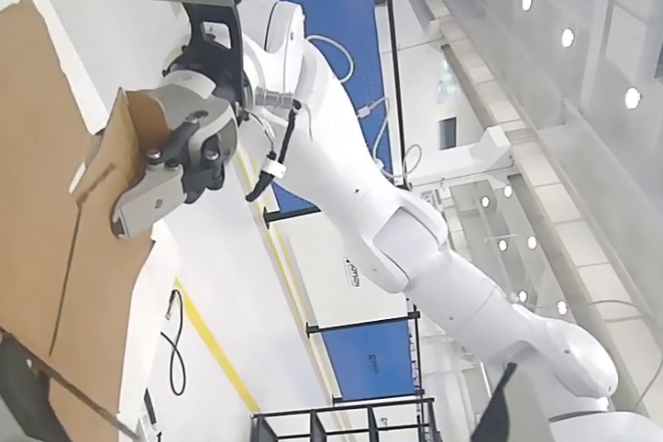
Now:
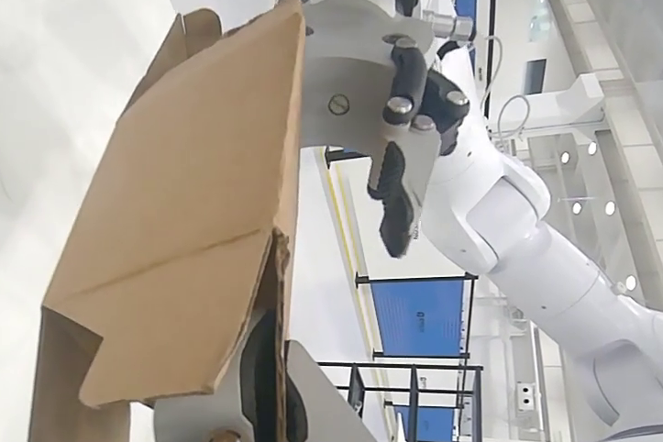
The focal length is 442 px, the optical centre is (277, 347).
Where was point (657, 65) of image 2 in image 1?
[553, 113]
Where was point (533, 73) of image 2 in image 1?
[445, 131]
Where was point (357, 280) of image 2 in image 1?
[307, 330]
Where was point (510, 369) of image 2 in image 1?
[466, 401]
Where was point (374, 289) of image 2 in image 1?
[325, 337]
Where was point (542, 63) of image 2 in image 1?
[452, 121]
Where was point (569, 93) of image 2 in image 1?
[479, 145]
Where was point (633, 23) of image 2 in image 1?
[527, 79]
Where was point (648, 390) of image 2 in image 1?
[550, 386]
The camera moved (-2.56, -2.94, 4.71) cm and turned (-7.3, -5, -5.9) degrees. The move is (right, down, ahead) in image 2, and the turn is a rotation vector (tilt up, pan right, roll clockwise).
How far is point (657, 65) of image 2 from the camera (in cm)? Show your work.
In image 1: (553, 113)
Lens distortion: too large to triangulate
Estimated depth ≈ 424.0 cm
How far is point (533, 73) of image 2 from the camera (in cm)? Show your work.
In image 1: (445, 131)
Lens distortion: too large to triangulate
Estimated depth ≈ 514.2 cm
